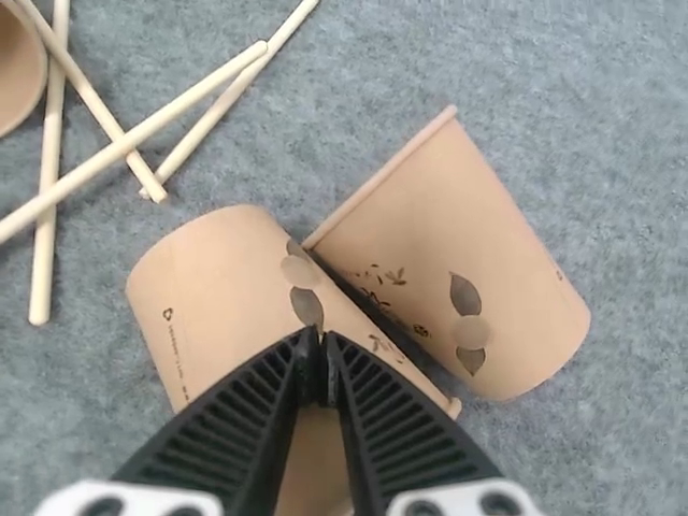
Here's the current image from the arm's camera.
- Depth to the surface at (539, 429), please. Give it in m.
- Looks like 0.205 m.
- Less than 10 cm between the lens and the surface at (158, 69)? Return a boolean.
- False
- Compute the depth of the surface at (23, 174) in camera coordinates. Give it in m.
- Looks like 0.179 m.
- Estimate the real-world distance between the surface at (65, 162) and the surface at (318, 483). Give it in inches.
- 6.0 in or so.
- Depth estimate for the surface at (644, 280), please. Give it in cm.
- The camera is 25.3 cm from the surface at (644, 280).
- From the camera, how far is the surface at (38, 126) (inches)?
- It's about 7.3 in away.
